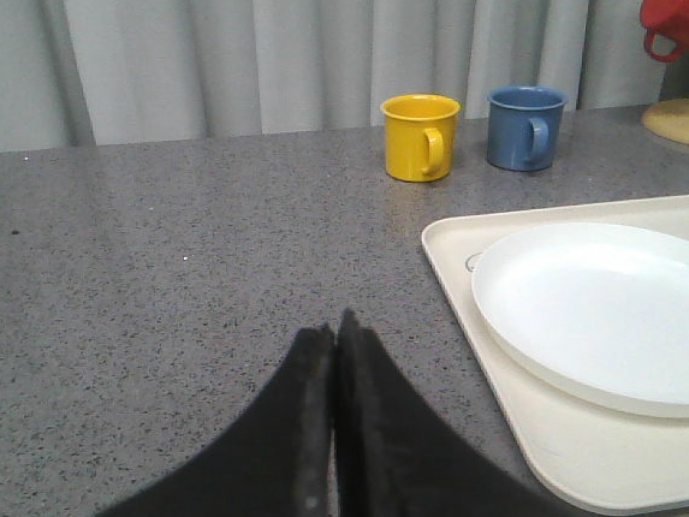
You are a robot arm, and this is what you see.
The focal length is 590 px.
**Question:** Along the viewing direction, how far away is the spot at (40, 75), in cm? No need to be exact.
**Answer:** 67

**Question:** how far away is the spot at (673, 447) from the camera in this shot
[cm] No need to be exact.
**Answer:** 30

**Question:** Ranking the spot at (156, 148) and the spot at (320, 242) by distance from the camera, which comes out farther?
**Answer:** spot at (156, 148)

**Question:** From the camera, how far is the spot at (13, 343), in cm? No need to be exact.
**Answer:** 39

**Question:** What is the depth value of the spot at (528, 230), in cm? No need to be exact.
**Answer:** 47

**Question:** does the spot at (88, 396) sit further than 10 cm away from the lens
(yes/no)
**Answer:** Yes

